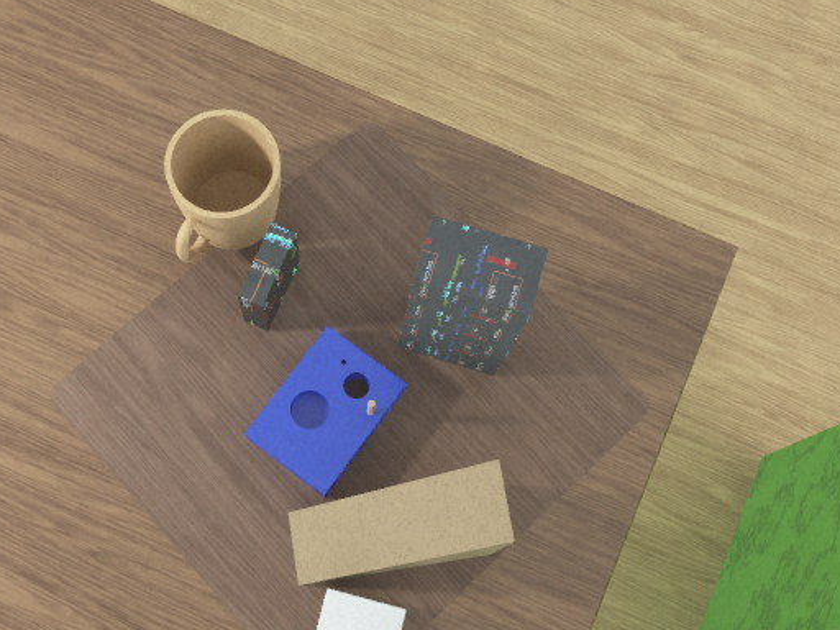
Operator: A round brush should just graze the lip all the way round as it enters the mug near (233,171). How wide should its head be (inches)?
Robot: 3.2
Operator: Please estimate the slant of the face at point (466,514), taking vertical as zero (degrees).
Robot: 46
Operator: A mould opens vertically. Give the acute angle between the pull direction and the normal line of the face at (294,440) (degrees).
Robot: 0
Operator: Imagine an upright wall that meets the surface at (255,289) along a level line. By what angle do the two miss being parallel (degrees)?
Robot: 90
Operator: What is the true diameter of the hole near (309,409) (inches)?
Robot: 1.3
